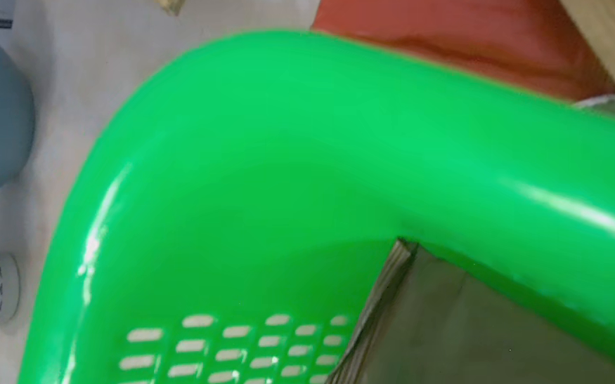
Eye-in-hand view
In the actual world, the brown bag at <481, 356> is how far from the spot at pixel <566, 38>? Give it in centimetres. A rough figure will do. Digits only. 8
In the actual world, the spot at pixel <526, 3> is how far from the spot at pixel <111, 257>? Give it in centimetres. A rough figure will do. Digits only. 12
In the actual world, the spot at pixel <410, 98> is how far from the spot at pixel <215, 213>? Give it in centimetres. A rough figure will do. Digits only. 5
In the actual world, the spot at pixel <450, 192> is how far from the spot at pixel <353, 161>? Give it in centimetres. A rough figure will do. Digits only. 2
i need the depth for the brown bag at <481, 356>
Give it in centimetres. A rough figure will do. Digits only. 10
